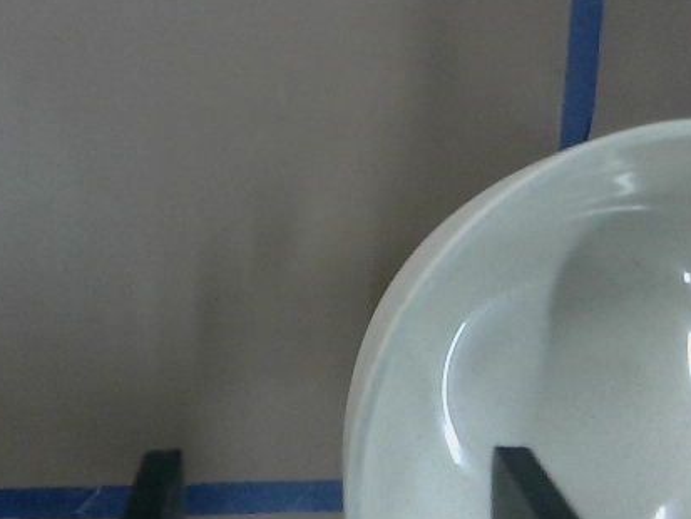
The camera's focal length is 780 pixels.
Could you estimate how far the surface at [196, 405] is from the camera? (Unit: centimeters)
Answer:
about 22.3 centimeters
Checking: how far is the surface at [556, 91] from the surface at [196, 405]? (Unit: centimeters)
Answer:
about 13.8 centimeters
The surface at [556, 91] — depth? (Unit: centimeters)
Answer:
about 22.8 centimeters
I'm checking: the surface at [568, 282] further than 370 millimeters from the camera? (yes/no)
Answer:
no
